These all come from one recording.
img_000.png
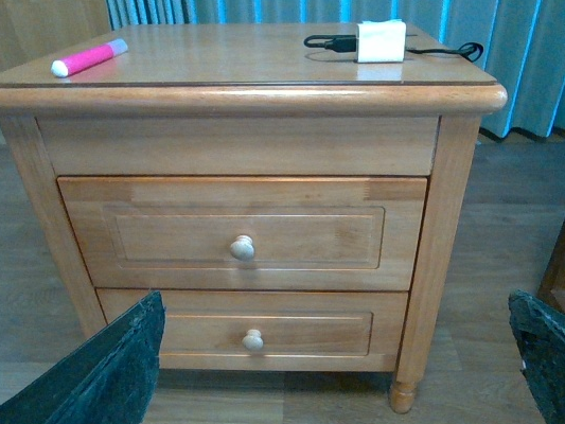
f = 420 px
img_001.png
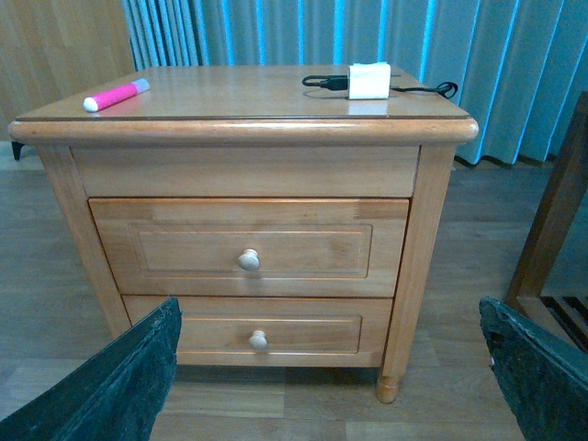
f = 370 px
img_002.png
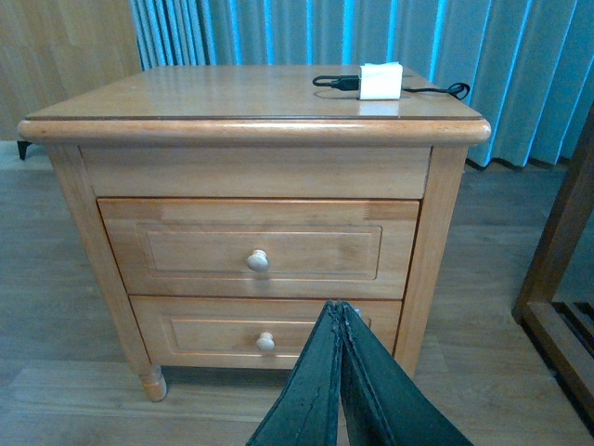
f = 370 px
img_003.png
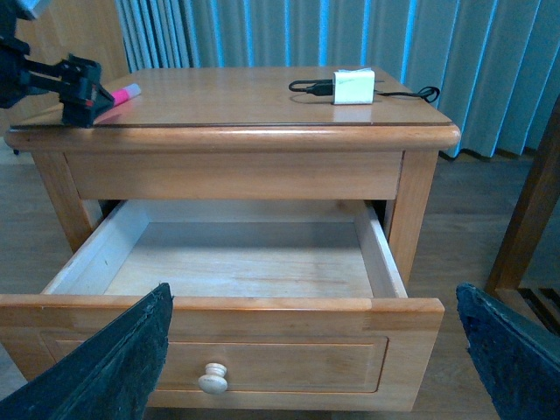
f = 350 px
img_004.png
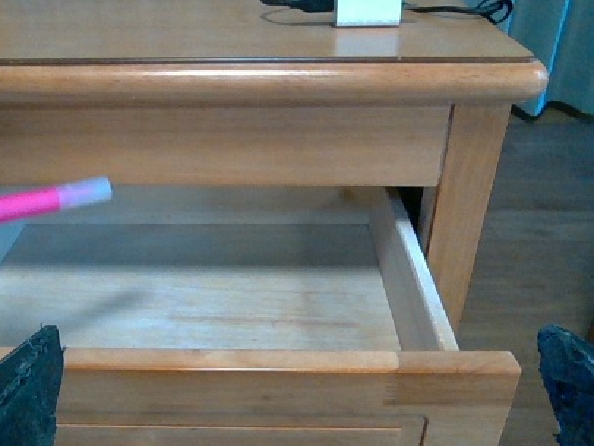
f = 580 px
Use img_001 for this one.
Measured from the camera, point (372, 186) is 40.2 cm away.
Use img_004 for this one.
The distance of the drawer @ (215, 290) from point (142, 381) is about 20.5 cm.
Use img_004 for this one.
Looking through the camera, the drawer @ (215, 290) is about 47.1 cm away.
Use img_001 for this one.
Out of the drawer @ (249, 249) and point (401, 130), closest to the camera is point (401, 130).
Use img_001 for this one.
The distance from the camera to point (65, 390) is 6.5 cm.
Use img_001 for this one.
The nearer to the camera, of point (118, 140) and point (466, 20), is point (118, 140).
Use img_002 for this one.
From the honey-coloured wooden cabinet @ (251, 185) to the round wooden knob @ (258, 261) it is 9.2 cm.
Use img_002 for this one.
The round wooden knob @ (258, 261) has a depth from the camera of 43.7 cm.
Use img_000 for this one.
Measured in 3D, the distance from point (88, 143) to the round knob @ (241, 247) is 17.8 cm.
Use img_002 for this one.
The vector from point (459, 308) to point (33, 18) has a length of 166.7 cm.
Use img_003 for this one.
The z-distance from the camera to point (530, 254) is 71.7 cm.
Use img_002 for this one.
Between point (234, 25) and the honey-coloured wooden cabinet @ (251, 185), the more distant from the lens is point (234, 25).
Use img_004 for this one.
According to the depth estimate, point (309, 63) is 35.6 cm from the camera.
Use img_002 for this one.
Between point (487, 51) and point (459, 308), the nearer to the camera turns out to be point (459, 308).
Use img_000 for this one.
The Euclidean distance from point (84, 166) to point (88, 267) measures 13.0 cm.
